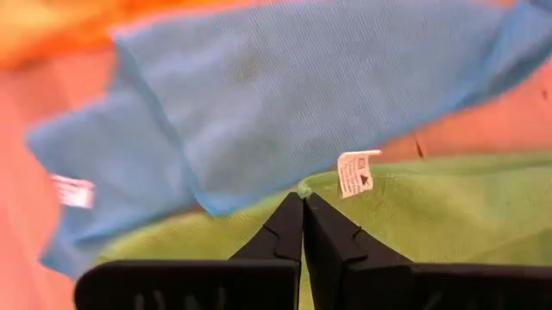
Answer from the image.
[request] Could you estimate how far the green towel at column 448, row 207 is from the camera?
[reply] ~19 cm
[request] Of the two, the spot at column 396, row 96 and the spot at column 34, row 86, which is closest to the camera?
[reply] the spot at column 396, row 96
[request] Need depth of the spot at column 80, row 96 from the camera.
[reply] ~23 cm
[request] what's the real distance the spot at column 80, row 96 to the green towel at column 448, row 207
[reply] ~29 cm
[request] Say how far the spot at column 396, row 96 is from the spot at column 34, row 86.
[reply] ~29 cm
